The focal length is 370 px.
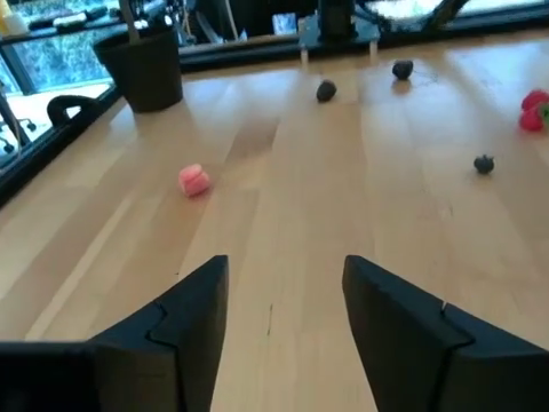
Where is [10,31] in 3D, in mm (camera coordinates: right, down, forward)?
(-1372, -908, 1843)

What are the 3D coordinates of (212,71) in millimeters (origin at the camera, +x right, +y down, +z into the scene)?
(-111, -238, 652)

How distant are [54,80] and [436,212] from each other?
13.410 ft

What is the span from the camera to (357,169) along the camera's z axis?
0.344 m

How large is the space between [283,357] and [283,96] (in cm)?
38.3

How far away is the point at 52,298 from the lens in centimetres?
26.9

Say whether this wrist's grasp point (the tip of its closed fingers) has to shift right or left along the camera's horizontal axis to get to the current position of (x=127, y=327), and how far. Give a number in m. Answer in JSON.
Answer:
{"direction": "left", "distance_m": 0.030}

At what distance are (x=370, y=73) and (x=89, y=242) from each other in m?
0.422

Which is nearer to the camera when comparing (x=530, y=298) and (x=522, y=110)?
(x=530, y=298)

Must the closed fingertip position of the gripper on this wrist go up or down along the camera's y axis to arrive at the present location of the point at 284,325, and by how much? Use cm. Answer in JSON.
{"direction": "down", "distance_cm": 5.3}

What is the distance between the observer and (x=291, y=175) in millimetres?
353

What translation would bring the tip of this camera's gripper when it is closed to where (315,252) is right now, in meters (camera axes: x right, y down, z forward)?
(0.025, 0.013, 0.160)

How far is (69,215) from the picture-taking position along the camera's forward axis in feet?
1.165

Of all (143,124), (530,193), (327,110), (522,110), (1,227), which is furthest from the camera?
(143,124)

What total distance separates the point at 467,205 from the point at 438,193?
2.3cm

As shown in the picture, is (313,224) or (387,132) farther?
(387,132)

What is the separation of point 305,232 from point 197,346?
0.223 metres

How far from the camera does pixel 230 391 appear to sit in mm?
197

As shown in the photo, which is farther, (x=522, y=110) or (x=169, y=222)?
(x=522, y=110)

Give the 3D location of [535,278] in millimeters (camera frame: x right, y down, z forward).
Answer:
(157, 44, 229)

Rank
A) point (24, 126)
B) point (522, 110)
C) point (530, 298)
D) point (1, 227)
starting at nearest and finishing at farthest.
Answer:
point (530, 298), point (1, 227), point (522, 110), point (24, 126)

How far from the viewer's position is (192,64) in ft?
2.149

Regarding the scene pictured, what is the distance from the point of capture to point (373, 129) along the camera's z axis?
0.400m

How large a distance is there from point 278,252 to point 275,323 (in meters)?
0.061

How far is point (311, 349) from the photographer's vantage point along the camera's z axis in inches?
8.31

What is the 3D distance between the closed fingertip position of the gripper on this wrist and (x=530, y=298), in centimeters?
18.3

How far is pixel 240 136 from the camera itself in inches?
17.03
